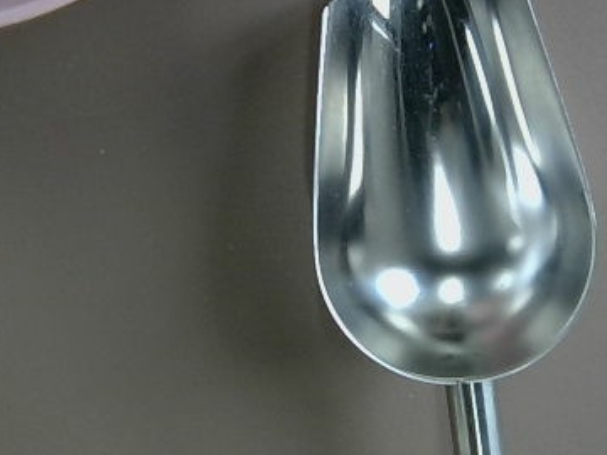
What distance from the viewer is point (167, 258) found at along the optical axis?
0.312 meters

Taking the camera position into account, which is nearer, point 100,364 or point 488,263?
point 488,263

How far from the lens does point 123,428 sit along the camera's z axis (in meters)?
0.336

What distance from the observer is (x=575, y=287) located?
0.879ft

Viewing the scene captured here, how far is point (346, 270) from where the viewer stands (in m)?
0.275

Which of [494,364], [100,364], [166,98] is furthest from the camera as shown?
[100,364]

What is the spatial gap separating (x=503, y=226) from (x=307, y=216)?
0.076 m

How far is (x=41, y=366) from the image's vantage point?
0.327 m

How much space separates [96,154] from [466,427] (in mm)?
171

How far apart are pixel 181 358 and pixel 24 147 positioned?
10.4 cm

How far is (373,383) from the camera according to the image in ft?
1.074

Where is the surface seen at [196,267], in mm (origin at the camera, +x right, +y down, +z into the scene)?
(-42, 16, 313)

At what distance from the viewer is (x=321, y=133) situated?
0.266 meters

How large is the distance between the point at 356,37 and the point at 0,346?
190 mm

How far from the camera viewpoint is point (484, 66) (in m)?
0.269

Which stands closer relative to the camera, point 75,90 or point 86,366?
point 75,90

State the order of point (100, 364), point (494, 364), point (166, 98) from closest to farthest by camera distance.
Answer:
point (494, 364)
point (166, 98)
point (100, 364)

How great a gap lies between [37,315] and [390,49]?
0.176 metres

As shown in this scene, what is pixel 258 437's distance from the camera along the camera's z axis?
1.102 ft

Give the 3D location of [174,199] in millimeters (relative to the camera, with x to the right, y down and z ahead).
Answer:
(-50, -11, 305)

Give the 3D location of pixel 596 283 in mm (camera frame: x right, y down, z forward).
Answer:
(119, 23, 313)

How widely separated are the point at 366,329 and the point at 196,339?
82 millimetres

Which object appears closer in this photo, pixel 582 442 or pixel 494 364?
pixel 494 364
